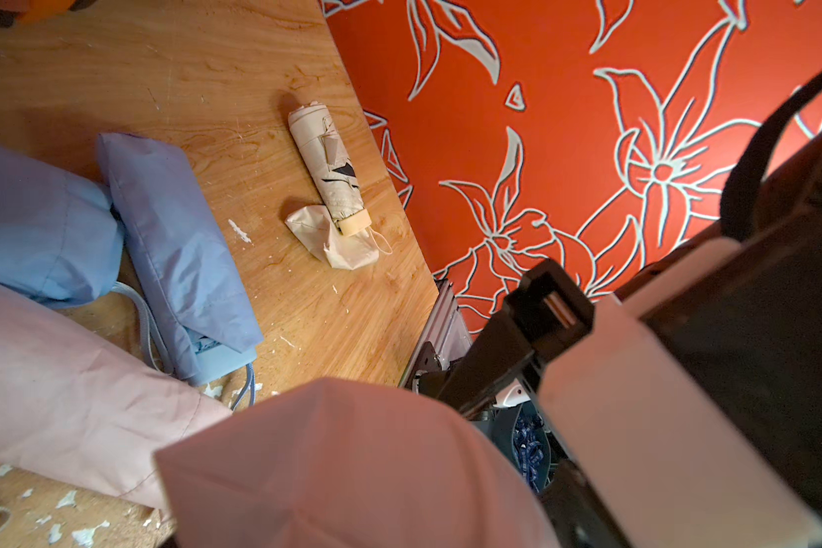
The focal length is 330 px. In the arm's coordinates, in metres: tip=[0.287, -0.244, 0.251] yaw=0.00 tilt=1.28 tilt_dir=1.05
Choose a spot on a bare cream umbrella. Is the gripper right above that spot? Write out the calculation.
Bare cream umbrella: pixel (328, 170)
Spot straight below the gripper: (97, 485)
Gap right in the image ~ 0.115 m
Gap up in the image ~ 0.333 m
Image right, in the arm's axes = (cos(yaw), sin(yaw)) = (cos(0.00), sin(0.00)) = (1.000, 0.000)
Image up, in the arm's axes = (-sin(yaw), cos(yaw)) = (0.000, 1.000)
Move = gap right * image right + gap up * image up = 0.115 * (1.000, 0.000) + 0.333 * (0.000, 1.000) = (0.115, 0.333) m
New position = tip + move = (0.287, -0.244) + (0.115, 0.333) = (0.402, 0.089) m
Length of the move = sqrt(0.115**2 + 0.333**2) = 0.352 m
Lined up (within 0.02 m)? 0.352 >= 0.02, so no
